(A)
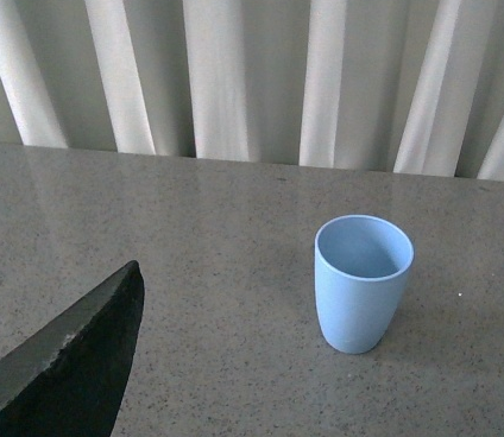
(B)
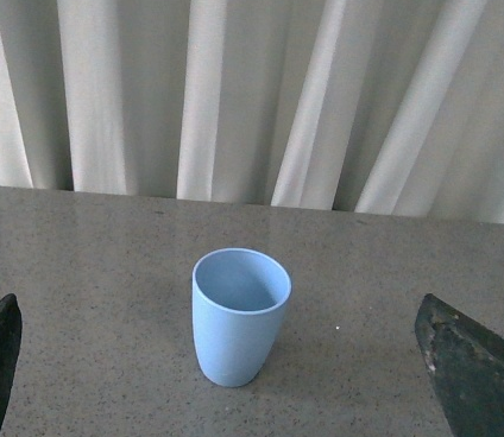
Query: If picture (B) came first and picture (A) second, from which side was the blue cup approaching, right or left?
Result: Left
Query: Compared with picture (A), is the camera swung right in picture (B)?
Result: Yes
